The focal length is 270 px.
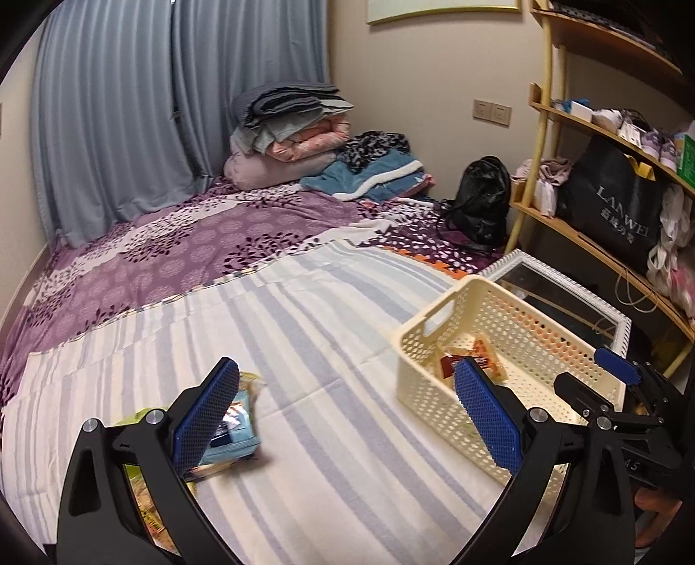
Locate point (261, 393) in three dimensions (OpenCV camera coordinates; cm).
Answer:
(-11.1, 14.5, 32.4)

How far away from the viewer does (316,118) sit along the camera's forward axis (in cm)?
111.1

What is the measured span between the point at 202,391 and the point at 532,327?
1.239 feet

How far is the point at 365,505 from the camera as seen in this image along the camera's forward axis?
20.7 centimetres

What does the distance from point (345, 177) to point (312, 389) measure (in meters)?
1.088

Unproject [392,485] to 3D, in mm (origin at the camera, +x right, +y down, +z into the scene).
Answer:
(51, 215, 225)

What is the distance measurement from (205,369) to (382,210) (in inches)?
35.56

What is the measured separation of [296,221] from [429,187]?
2.289ft

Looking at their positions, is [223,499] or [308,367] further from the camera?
[308,367]

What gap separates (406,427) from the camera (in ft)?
0.923

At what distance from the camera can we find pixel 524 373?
1.053 feet

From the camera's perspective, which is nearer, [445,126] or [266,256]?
[266,256]

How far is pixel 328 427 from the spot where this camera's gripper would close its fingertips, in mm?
207

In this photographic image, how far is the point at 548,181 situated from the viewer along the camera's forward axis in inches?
21.29

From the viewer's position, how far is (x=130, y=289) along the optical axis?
62.4 centimetres

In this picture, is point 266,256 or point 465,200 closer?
point 266,256

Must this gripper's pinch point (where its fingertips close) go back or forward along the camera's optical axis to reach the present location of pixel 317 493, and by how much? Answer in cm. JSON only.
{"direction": "forward", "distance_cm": 8.9}

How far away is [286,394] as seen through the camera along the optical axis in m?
0.324

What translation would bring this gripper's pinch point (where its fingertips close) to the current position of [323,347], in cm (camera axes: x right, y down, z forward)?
(-3.1, 5.7, 25.9)

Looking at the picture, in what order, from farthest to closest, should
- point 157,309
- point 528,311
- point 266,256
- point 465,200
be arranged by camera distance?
point 465,200 > point 266,256 > point 157,309 > point 528,311

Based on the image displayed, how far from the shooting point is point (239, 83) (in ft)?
3.803

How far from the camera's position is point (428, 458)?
0.807 ft

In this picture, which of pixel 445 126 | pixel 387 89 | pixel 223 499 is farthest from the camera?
pixel 387 89

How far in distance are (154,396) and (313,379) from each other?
25.3cm

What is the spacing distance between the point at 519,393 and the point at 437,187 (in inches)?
43.57

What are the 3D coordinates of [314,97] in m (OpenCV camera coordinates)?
(-0.146, -0.897, 1.049)

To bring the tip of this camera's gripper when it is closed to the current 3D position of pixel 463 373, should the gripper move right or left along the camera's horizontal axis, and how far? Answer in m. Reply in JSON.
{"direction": "right", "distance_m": 0.051}
